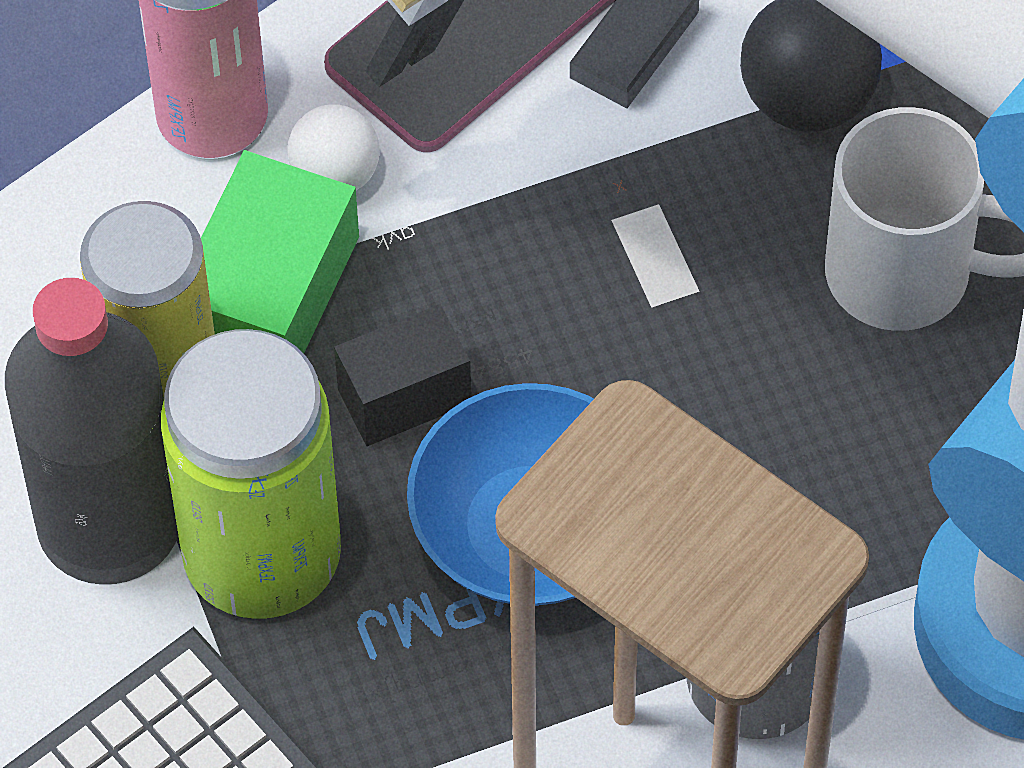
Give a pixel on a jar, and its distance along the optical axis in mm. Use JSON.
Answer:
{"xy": [251, 473], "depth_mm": 1873}

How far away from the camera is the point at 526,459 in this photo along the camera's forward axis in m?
2.02

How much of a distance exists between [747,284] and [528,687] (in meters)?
0.33

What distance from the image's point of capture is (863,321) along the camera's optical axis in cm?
206.4

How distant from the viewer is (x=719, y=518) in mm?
1693

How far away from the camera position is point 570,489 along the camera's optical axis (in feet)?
5.58

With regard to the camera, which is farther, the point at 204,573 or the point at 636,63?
the point at 636,63

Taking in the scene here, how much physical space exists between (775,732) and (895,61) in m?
1.29

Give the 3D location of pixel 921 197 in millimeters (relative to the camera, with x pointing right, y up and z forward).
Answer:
(189, 86, 2077)

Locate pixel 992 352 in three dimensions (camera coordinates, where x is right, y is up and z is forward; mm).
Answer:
(220, 14, 2056)

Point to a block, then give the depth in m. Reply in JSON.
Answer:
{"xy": [277, 248], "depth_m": 2.035}

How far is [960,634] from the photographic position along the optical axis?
6.394ft

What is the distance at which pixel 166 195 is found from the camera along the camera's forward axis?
2101mm

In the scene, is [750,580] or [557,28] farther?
[557,28]

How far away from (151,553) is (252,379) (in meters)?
0.14

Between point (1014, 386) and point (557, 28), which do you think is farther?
point (557, 28)

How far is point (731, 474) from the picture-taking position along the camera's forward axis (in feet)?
5.58

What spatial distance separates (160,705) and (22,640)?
0.08 metres

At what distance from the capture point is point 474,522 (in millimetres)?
2012
